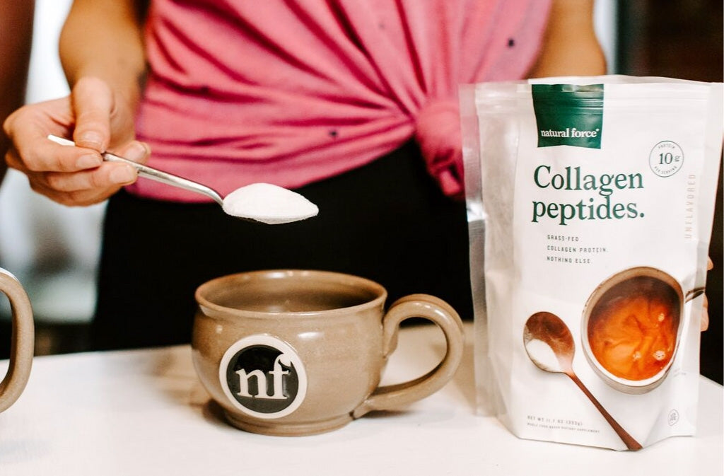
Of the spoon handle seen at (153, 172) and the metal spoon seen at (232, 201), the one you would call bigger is the metal spoon.
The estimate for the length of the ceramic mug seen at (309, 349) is 0.143 m.
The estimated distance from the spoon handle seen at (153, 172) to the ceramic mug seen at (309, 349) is 0.134 m.
